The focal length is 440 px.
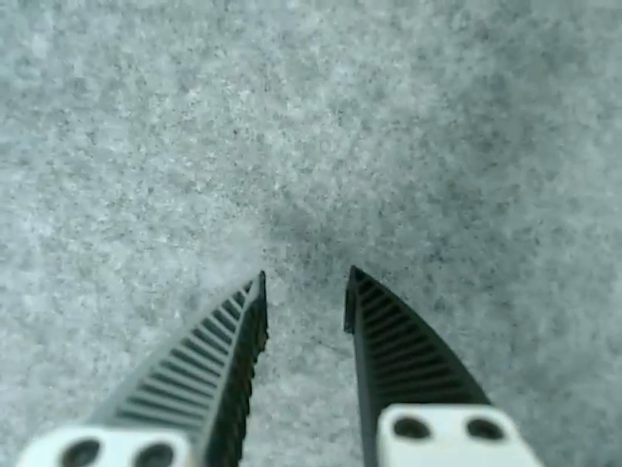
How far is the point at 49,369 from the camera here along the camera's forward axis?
0.155 meters

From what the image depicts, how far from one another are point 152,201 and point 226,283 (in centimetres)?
3.7

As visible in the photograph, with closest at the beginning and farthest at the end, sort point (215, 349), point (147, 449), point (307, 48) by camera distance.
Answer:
point (147, 449) < point (215, 349) < point (307, 48)

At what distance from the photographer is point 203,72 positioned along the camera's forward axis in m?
0.139

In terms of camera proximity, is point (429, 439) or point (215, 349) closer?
point (429, 439)

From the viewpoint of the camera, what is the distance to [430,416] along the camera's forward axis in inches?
2.89

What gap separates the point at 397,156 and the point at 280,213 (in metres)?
0.042

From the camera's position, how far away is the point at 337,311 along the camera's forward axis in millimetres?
147

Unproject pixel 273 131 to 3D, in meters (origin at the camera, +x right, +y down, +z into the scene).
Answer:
(-0.009, -0.031, 0.141)

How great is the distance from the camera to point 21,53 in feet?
0.461

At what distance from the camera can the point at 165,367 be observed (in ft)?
0.294

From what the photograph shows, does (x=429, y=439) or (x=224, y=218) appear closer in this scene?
(x=429, y=439)

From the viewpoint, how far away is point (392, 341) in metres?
0.098

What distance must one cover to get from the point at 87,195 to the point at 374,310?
0.101m

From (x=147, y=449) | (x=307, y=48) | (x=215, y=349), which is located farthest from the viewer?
(x=307, y=48)

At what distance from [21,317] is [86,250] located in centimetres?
3.4

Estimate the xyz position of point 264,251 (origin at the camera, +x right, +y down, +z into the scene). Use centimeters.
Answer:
(-1.2, 0.8, 14.8)

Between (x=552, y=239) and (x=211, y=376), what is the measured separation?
0.115 metres

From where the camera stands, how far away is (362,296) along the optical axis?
114 millimetres

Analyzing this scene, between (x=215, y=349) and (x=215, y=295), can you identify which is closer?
(x=215, y=349)

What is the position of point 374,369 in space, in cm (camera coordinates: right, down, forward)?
(1.5, 2.9, 9.1)

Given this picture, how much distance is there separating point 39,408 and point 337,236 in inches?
4.81

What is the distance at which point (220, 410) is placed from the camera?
8.2 cm
